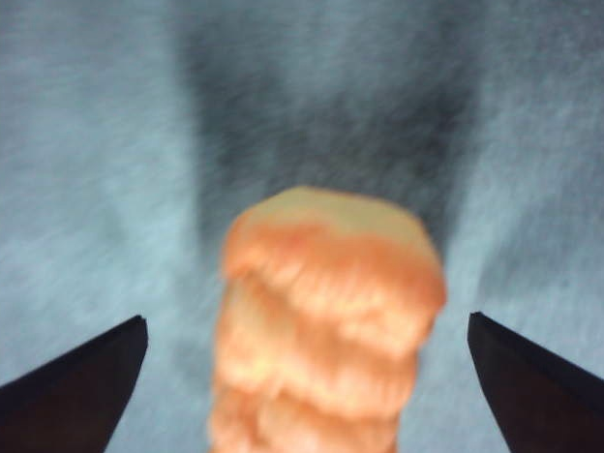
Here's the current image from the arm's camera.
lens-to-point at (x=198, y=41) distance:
5 in.
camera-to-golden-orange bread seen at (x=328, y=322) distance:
4 in.
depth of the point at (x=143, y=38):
5 in.
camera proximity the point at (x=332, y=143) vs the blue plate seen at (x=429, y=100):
Not found.
